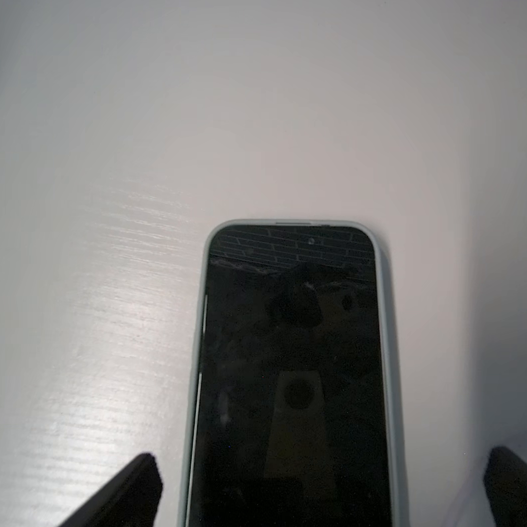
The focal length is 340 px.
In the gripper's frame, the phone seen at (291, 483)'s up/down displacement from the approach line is 3.1 cm down.
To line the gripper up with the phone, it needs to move 0.8 cm to the left.
